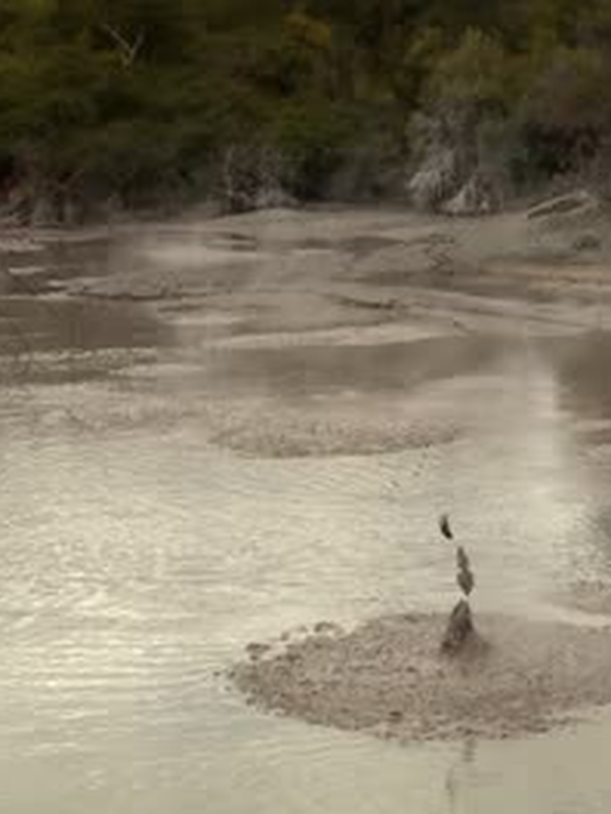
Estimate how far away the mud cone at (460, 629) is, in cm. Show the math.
Opposite edges: (465, 597), (446, 655)
Actual span ≈ 33.0 cm
Apparent span = sqrt((465 - 446)^2 + (655 - 597)^2) = 61 px
Focal length ≈ 1790 px
Depth = focal length * actual span / apparent span = 1790 * 33.0 / 61 = 968.4 cm
